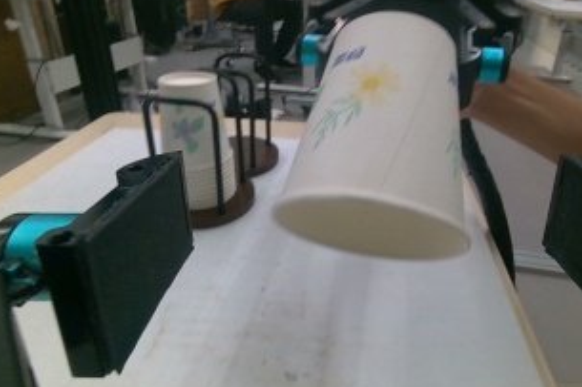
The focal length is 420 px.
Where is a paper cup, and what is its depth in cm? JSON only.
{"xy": [371, 201], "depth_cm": 11.6}
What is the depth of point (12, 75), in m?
2.174
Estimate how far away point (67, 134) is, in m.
1.964
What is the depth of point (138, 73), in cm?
270.5
